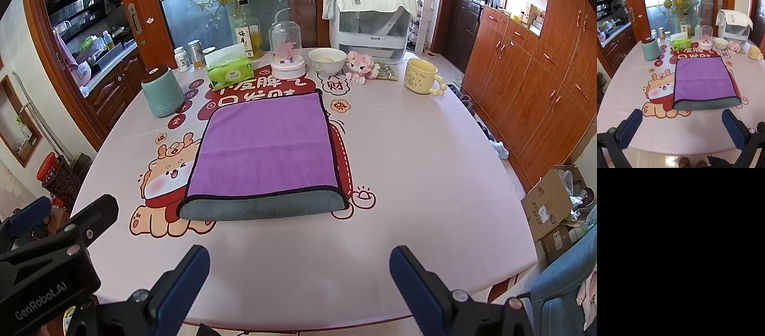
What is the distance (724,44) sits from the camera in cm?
58.2

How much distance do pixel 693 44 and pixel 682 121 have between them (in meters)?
0.58

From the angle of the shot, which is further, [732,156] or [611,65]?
[611,65]

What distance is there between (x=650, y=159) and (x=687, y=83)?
99.2cm

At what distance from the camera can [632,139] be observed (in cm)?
29.6

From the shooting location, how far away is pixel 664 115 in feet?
1.19

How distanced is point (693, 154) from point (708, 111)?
18.1 centimetres

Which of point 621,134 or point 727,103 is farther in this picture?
point 727,103

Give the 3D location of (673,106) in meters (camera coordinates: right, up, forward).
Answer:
(-0.030, -0.087, 0.364)

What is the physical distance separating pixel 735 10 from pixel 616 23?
6.815 ft

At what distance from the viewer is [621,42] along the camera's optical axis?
1.45 meters

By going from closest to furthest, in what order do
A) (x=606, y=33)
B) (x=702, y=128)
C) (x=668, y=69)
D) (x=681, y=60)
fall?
(x=702, y=128) → (x=668, y=69) → (x=681, y=60) → (x=606, y=33)

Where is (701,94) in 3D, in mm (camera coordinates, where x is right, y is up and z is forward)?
(92, -44, 413)

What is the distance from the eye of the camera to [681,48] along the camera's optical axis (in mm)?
649

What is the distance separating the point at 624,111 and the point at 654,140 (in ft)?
0.66

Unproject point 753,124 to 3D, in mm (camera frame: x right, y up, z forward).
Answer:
(314, -175, 298)

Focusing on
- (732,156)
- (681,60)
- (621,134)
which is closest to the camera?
(621,134)

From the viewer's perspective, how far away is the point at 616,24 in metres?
1.35

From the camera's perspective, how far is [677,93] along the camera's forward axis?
0.42m

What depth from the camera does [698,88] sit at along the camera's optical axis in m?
0.43

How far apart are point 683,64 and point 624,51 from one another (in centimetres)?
164.9

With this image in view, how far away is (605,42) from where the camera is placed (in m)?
1.01

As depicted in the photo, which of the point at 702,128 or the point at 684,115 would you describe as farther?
the point at 684,115
